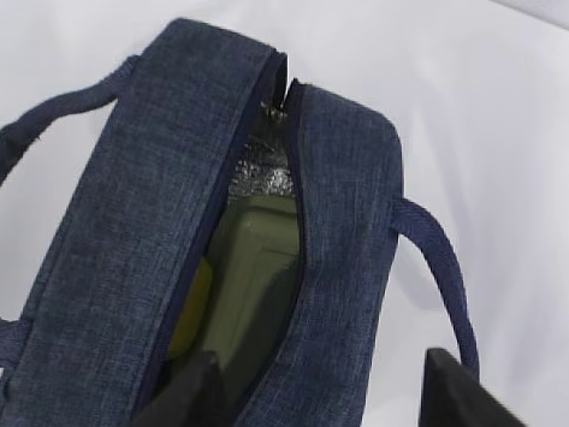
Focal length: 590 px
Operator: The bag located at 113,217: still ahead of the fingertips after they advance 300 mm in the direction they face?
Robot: No
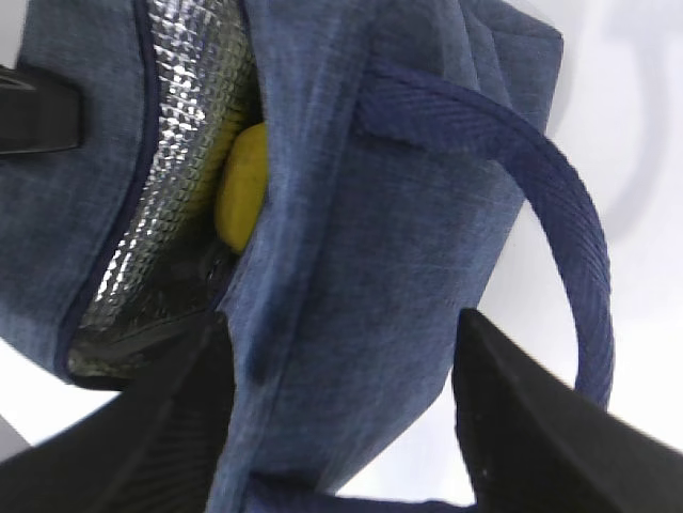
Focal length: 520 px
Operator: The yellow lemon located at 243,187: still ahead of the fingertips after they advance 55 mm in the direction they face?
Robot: Yes
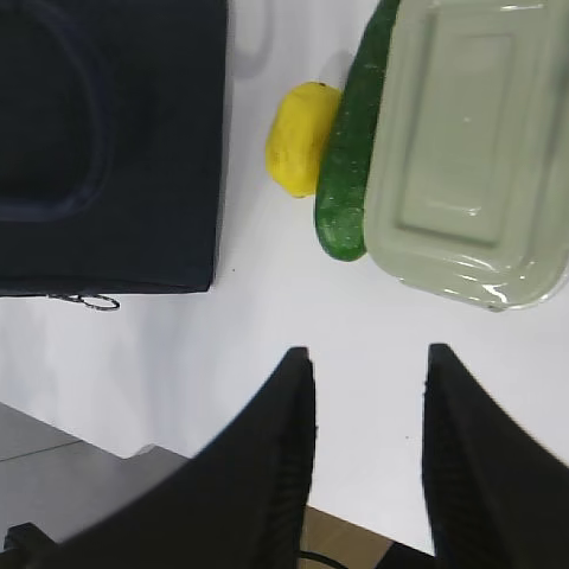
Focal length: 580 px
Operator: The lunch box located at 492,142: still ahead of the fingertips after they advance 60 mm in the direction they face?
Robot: Yes
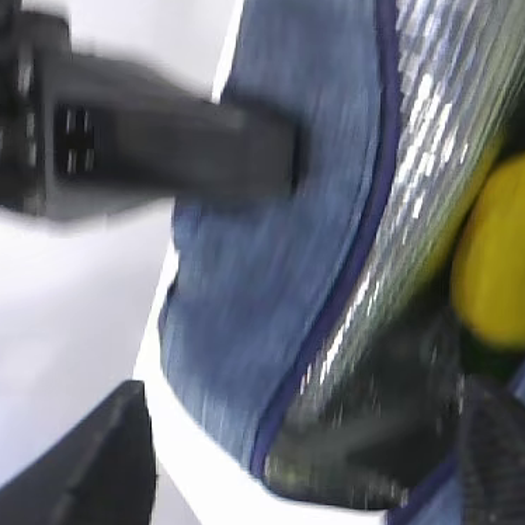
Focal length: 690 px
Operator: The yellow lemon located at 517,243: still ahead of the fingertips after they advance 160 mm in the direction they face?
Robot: No
